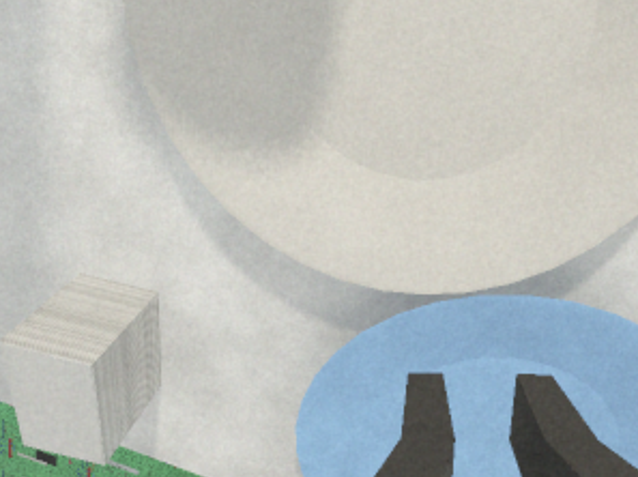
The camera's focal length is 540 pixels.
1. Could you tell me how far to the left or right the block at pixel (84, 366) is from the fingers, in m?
left by 0.151 m
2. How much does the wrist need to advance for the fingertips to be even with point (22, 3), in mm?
140 mm
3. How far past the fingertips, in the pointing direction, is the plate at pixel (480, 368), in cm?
14.2 cm
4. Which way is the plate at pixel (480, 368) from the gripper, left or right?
right
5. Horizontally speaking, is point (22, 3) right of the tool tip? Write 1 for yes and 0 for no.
0
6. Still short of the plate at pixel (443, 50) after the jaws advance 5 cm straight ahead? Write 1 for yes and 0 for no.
1
